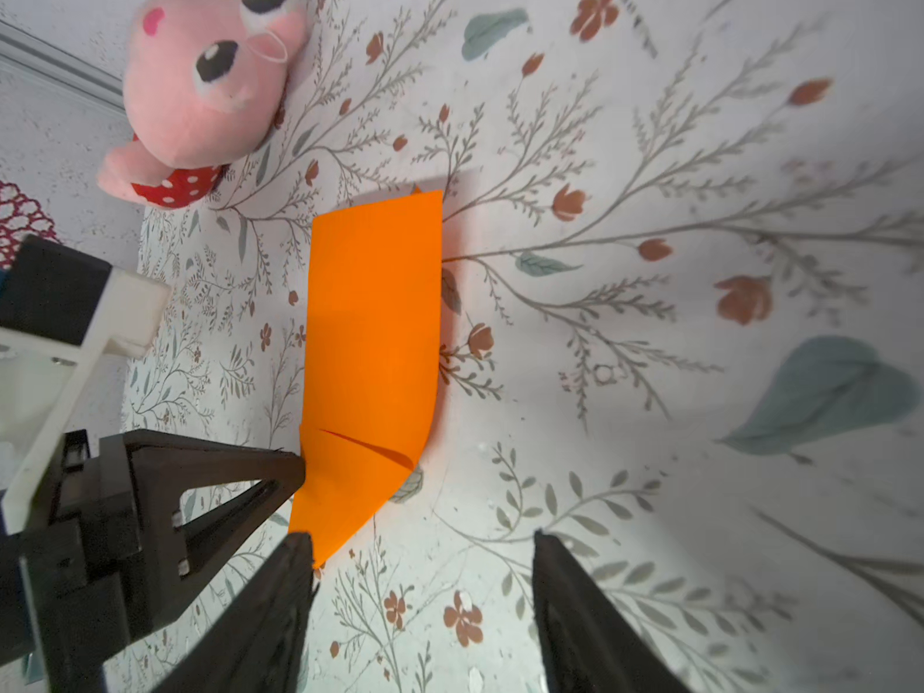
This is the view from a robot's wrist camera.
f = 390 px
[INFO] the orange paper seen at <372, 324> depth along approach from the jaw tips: 10 cm.
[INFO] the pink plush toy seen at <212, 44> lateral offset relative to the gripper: 12 cm left.
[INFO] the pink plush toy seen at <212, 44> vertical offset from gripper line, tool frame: 13 cm up.
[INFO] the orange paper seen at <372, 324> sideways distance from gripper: 2 cm left.
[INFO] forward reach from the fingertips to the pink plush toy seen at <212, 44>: 21 cm.
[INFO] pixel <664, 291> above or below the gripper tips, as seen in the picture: Above.
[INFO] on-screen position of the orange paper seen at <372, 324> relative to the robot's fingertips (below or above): Above.
